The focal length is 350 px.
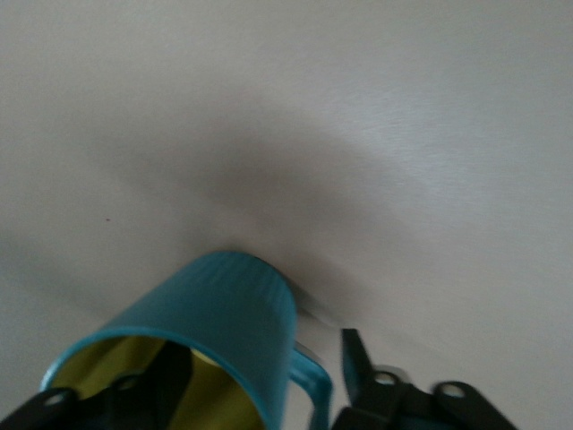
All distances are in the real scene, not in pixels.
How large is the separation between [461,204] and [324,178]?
69 millimetres

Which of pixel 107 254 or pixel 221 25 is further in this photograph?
pixel 107 254

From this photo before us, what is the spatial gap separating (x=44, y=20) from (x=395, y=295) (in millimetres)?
230

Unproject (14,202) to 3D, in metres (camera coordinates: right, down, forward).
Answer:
(-0.157, -0.008, 0.197)

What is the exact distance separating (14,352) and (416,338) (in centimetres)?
24.4

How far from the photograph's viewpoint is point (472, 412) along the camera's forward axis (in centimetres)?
9.3

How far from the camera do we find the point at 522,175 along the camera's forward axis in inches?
6.47

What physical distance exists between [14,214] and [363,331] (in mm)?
210

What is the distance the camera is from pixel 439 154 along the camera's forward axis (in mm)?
167

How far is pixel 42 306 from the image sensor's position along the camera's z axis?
0.682 feet

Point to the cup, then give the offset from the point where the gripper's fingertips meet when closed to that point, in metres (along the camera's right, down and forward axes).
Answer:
(225, 309), offset (-0.013, -0.025, -0.033)

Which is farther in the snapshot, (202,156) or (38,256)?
(38,256)

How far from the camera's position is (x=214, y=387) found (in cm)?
18.4

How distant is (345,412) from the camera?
0.293 ft

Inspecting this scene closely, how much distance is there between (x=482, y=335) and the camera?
181 millimetres

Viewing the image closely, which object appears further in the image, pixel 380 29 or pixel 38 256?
pixel 38 256

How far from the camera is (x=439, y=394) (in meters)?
0.10

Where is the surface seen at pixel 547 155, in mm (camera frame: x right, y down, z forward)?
(122, -29, 162)
